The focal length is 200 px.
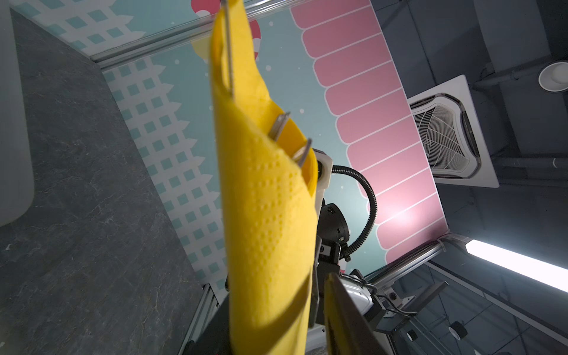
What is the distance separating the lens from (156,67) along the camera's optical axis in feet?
2.088

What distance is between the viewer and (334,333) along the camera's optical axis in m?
0.077

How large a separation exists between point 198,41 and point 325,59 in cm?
43.7

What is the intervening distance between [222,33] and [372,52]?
0.853 m

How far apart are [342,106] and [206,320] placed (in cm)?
77.6

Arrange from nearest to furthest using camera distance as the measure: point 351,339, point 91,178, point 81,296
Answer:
point 351,339, point 81,296, point 91,178

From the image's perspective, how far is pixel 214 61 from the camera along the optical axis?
0.054 meters

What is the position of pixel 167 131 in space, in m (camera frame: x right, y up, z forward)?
(-0.390, 0.122, 0.644)

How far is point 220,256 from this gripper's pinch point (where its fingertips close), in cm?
66.1

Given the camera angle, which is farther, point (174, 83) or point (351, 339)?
point (174, 83)

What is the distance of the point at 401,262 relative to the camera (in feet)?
2.519

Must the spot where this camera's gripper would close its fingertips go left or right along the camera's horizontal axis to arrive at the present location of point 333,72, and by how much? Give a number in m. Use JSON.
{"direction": "right", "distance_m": 0.168}

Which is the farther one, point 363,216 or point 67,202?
point 363,216

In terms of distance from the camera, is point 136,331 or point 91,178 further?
point 91,178

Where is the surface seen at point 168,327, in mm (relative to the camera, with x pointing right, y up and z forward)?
(-253, -309, 419)

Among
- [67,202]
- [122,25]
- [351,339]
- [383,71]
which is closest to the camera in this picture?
[351,339]

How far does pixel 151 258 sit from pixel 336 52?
0.815 metres

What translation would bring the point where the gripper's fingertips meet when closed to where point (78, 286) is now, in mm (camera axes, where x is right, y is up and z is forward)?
(-301, -104, 191)

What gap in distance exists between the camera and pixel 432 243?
785mm

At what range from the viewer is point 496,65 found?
1.570m

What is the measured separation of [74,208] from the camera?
0.326 m

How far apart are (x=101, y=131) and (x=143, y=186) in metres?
0.155

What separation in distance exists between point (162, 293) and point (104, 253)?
160 mm

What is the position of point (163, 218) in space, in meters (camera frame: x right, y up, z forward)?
(-0.359, -0.126, 0.572)

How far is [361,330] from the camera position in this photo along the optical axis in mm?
63

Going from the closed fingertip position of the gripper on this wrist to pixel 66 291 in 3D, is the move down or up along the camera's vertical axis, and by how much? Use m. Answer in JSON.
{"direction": "down", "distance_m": 0.101}

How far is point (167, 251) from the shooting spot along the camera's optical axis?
0.526m
